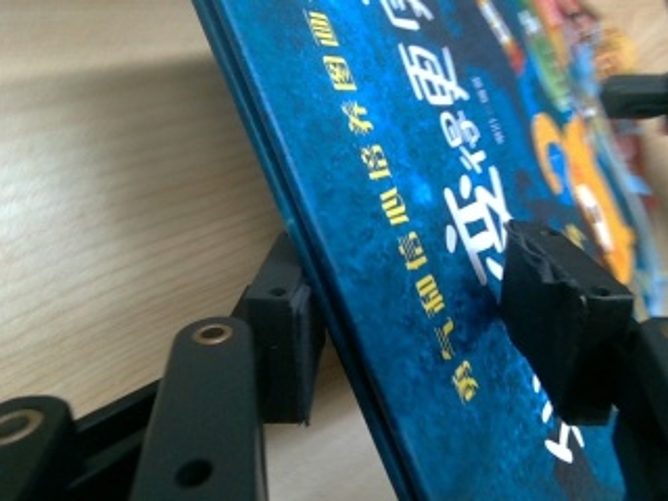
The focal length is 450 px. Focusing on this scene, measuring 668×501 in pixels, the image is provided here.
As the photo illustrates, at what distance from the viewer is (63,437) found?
5.7cm

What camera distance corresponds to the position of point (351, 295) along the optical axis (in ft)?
0.27

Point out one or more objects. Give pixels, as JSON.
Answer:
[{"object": "cover", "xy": [420, 157]}]

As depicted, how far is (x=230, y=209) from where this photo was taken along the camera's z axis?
18.1cm

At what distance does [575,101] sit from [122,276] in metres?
0.26

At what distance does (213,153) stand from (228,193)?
0.055 ft

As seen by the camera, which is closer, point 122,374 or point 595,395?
point 595,395

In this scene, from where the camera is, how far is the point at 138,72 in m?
0.17

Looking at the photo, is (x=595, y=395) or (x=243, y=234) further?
(x=243, y=234)

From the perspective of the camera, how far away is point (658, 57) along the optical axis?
0.43 meters

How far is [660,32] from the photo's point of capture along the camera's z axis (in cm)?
44.0

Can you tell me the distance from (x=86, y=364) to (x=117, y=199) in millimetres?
55

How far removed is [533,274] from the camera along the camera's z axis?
0.09 metres

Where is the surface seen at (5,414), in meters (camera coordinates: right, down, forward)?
(-0.040, 0.020, 0.058)

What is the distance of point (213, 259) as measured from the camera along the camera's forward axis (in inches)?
6.83

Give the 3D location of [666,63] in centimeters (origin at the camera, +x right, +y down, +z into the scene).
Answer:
(34.0, -19.1, 43.3)

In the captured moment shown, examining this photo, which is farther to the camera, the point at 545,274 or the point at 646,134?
the point at 646,134

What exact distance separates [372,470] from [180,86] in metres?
0.17
